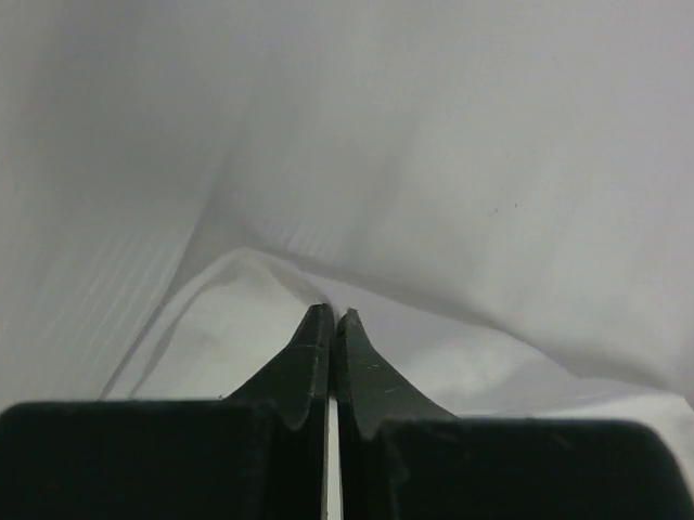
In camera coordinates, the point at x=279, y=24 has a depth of eighteen centimetres.
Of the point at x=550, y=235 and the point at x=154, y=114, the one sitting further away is the point at x=550, y=235.
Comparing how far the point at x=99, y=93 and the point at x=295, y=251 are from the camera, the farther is the point at x=295, y=251.
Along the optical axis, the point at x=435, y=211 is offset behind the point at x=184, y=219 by five centimetres.
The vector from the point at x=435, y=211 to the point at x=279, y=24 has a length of eleven centimetres.
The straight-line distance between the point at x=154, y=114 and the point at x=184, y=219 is four centimetres.
